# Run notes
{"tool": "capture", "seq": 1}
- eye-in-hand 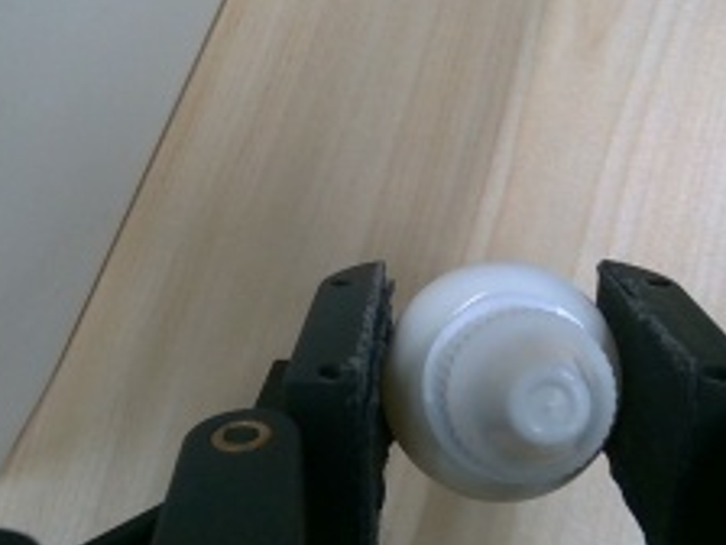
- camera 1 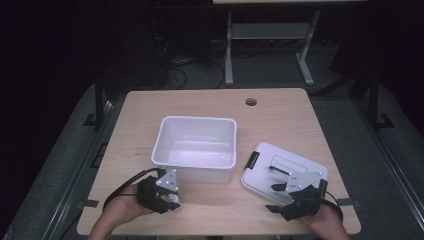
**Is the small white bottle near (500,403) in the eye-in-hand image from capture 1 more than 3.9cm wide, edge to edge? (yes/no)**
No.

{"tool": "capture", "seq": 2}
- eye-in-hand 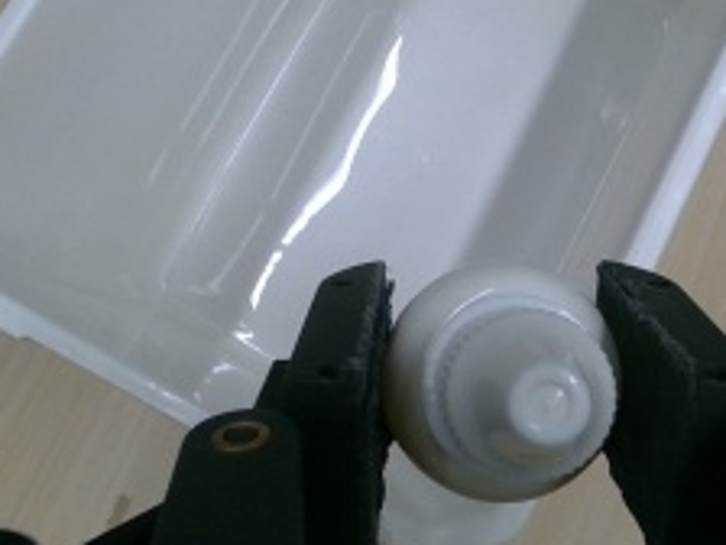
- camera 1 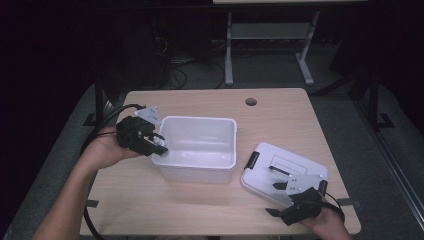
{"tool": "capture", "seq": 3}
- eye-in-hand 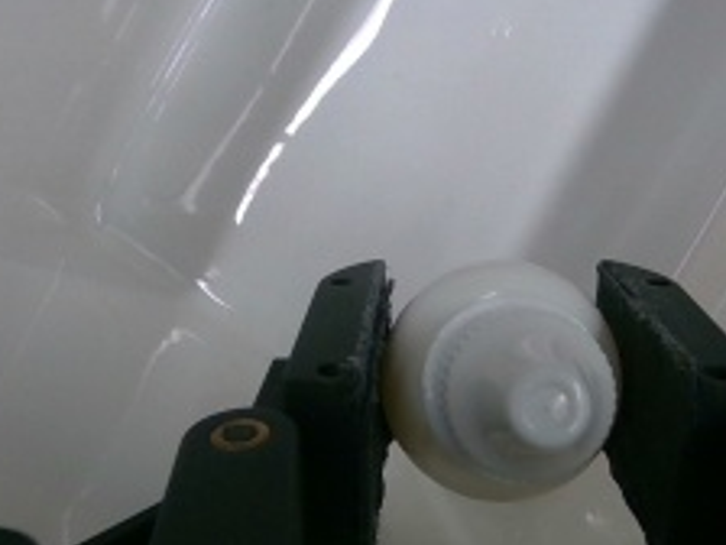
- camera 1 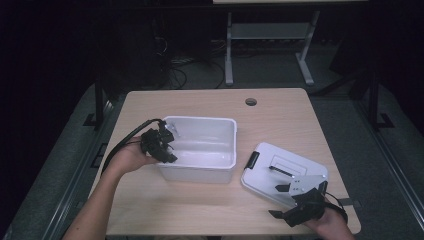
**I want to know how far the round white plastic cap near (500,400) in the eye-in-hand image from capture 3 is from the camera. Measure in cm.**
8.0cm.

